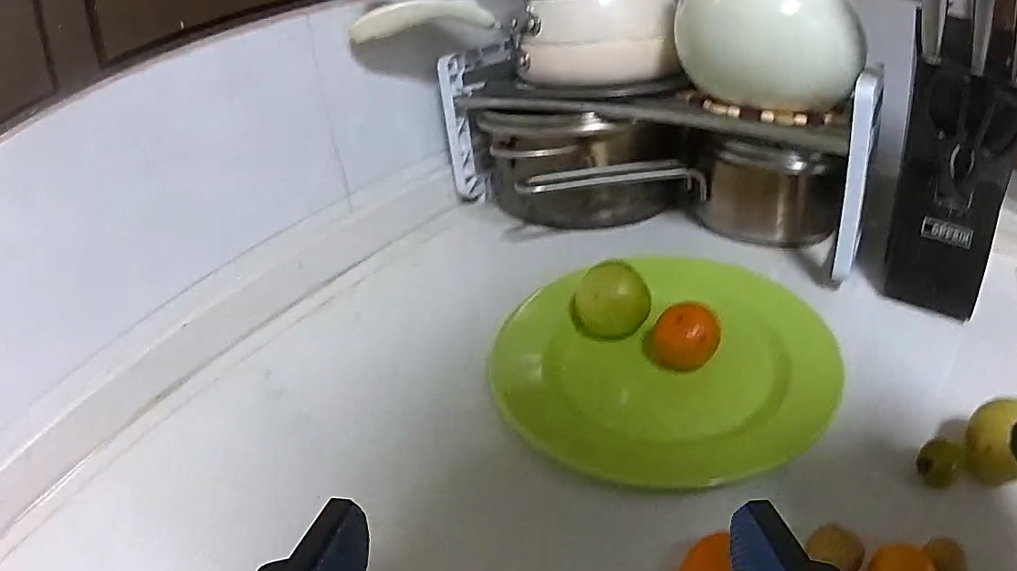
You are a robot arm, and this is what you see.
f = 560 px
If you average the pixel positions of the green apple and the white kettle, is the result to the right or left of the green apple?
Right.

Does nudging the black knife block at pixel (x=956, y=196) on its right side, as the camera sees it, move it farther or closer, relative to the green apple?
Closer.

Trimming the image upward from its lower edge, which of the green apple or the white kettle is the first to be trimmed off?
The green apple.

Would the yellow fruit at pixel (x=992, y=440) need a longer hook than the green apple to pull it in to the camera?
No.

Suppose two grippers wait at opposite side edges of the image. Which one, left or right, has the shorter reach to the yellow fruit at pixel (x=992, y=440)?
Right.

Suppose the yellow fruit at pixel (x=992, y=440) gets packed so it sits right over the white kettle. In the photo, does the yellow fruit at pixel (x=992, y=440) move left or right?
Left.

